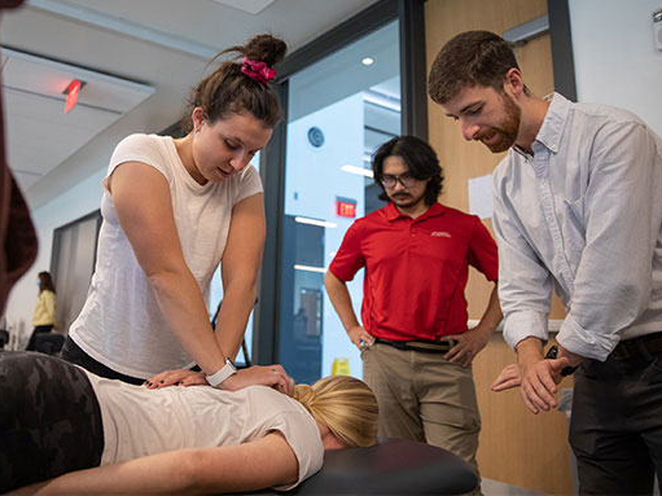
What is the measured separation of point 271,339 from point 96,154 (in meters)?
3.60

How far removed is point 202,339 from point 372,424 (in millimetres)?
441

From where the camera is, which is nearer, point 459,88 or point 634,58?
point 459,88

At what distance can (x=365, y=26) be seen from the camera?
336 centimetres

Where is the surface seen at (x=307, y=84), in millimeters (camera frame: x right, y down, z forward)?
(-170, -1186, 4107)

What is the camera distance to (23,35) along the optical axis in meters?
3.74

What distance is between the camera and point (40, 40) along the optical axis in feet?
12.5

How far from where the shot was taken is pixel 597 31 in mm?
2099

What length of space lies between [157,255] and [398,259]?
1.03 m

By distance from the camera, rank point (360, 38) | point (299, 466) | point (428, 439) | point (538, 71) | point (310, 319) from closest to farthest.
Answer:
1. point (299, 466)
2. point (428, 439)
3. point (538, 71)
4. point (360, 38)
5. point (310, 319)

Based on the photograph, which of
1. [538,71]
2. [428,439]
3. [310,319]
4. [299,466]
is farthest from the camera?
[310,319]

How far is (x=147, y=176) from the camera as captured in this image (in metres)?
1.27

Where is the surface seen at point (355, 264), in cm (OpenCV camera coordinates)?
(10, 7, 227)

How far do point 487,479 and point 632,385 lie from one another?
4.21 feet

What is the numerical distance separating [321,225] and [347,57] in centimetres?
123

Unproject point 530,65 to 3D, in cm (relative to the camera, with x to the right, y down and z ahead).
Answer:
(86, -79, 245)

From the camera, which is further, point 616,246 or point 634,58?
point 634,58

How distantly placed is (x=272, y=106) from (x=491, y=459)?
177 centimetres

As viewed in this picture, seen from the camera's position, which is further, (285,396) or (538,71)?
(538,71)

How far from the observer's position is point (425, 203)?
2.17m

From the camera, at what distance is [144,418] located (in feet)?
3.49

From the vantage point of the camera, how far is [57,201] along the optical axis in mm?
8391

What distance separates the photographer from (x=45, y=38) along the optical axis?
149 inches
